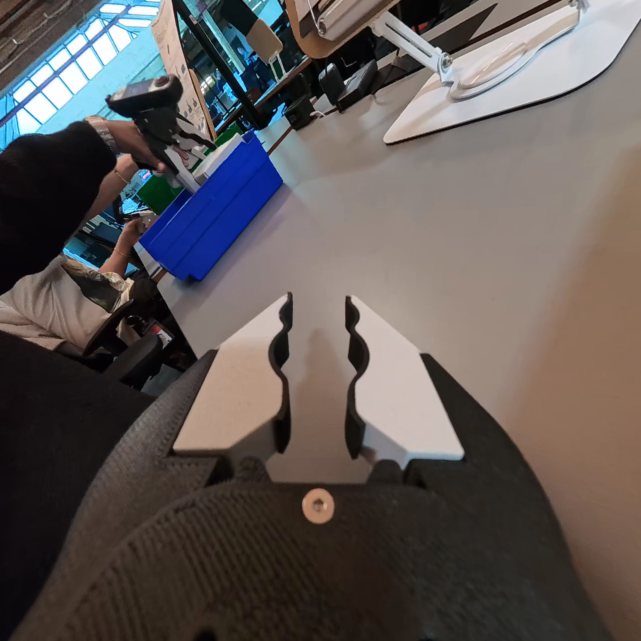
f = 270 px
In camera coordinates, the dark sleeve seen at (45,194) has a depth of 418 millimeters.
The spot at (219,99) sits 4425 millimeters from the camera.
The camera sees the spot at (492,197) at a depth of 207 millimeters.
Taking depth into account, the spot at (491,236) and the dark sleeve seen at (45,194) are 609 millimeters apart.
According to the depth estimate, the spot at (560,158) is 190 millimeters from the camera.
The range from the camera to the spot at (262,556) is 44 millimeters.
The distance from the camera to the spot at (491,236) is 188 millimeters.
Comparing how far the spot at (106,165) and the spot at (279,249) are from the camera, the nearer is the spot at (279,249).
